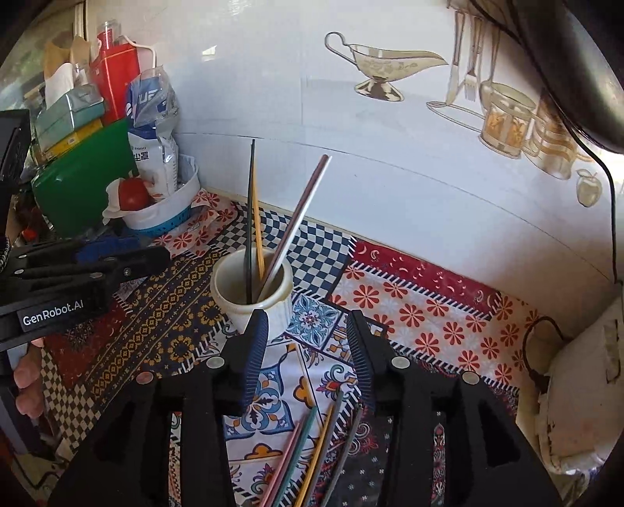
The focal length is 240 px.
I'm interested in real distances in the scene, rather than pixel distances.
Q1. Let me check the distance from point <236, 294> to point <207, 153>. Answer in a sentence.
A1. The direct distance between point <236, 294> and point <207, 153> works out to 0.303 meters.

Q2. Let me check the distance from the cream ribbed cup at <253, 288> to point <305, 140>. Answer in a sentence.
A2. The direct distance between the cream ribbed cup at <253, 288> and point <305, 140> works out to 0.210 meters.

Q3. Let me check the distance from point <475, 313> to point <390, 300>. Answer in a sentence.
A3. The direct distance between point <475, 313> and point <390, 300> works out to 0.146 meters.

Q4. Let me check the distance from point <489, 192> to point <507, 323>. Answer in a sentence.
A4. The direct distance between point <489, 192> and point <507, 323> works out to 0.215 meters.

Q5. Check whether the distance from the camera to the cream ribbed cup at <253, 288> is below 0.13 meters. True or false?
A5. False.

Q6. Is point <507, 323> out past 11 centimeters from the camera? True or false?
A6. True.

